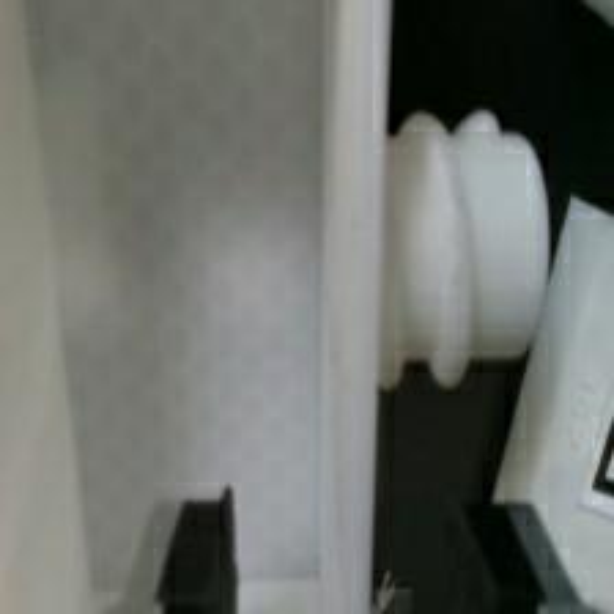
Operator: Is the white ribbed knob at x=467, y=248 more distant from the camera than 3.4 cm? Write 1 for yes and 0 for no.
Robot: 1
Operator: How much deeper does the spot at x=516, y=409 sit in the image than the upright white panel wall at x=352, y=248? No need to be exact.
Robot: 6 cm
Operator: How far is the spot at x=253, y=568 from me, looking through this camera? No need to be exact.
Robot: 11 cm
